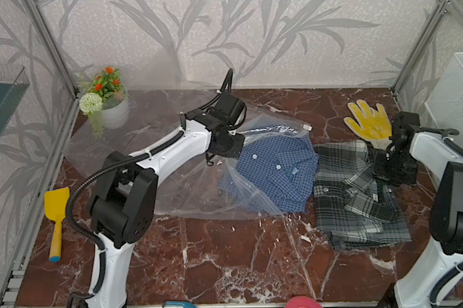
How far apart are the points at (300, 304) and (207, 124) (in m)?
0.455
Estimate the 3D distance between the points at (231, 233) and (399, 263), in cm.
42.5
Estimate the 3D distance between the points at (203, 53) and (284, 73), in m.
0.304
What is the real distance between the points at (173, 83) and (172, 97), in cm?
6.5
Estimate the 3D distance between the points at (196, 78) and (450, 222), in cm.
89.8
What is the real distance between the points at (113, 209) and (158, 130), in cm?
58.6
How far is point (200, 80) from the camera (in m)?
1.234
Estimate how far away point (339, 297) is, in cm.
79.9
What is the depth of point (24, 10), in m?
0.982
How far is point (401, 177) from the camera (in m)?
0.852
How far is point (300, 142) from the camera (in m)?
1.034
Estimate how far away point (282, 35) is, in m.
1.108
